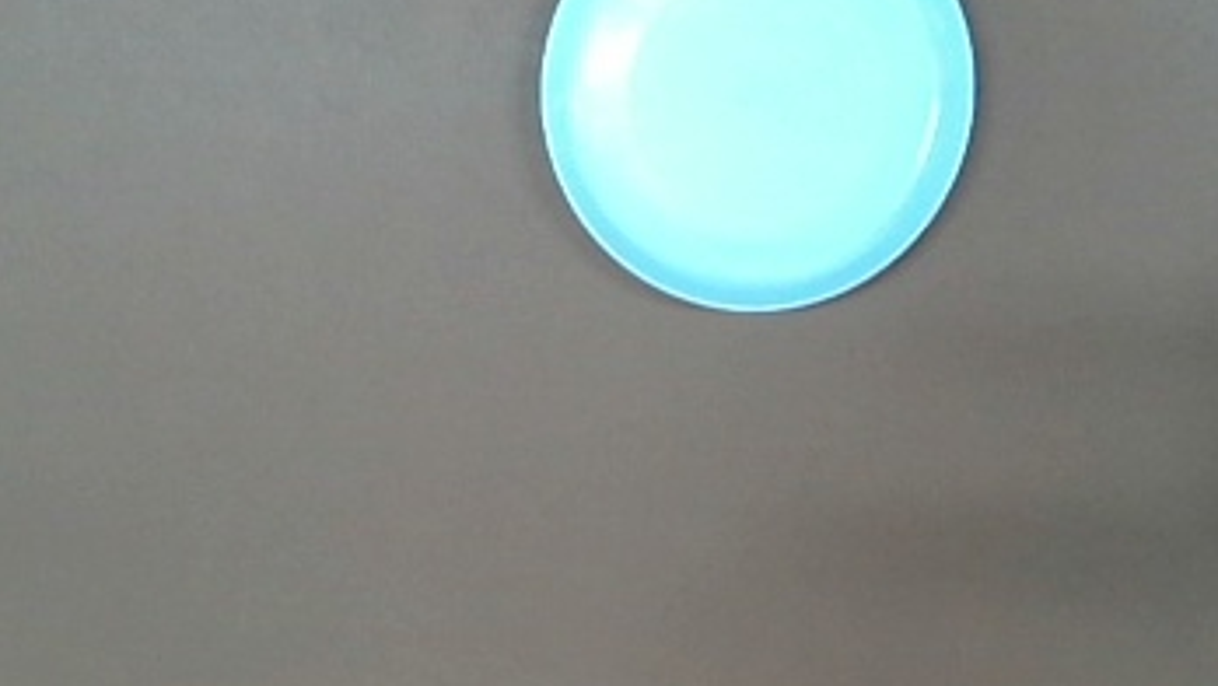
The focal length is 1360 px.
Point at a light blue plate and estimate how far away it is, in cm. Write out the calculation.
Location: (754, 64)
Endpoints: (544, 89), (974, 89)
Apparent span = 974 − 544 = 430 px
Physical span ≈ 18.5 cm
Depth = focal length × physical span / apparent span = 1360 × 18.5 / 430 = 58.5 cm
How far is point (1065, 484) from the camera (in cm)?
62.7
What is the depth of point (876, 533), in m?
0.636
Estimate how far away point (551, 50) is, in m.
0.583
